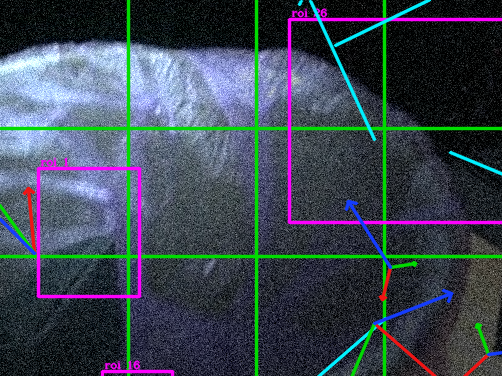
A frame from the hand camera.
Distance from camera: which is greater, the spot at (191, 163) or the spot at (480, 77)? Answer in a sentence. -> Ranking the spot at (191, 163) and the spot at (480, 77) by depth, the farther comes out as the spot at (480, 77).
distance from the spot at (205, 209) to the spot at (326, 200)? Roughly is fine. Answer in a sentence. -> As the crow flies, the spot at (205, 209) to the spot at (326, 200) is 7cm.
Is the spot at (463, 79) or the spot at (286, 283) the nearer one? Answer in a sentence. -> Measured from the camera, the closer of the spot at (463, 79) and the spot at (286, 283) is the spot at (286, 283).
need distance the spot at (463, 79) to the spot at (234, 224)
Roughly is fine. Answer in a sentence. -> From the spot at (463, 79) to the spot at (234, 224) it is 169cm.
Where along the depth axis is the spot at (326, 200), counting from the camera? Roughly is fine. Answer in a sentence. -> The depth of the spot at (326, 200) is 24cm.
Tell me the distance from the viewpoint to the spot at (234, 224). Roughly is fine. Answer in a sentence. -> From where the picture was taken, the spot at (234, 224) is about 27cm away.
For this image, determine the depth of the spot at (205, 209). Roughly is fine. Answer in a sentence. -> In camera coordinates, the spot at (205, 209) has a depth of 27cm.
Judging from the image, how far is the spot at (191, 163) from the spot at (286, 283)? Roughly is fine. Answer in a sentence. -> The 3D distance between the spot at (191, 163) and the spot at (286, 283) comes to 7cm.
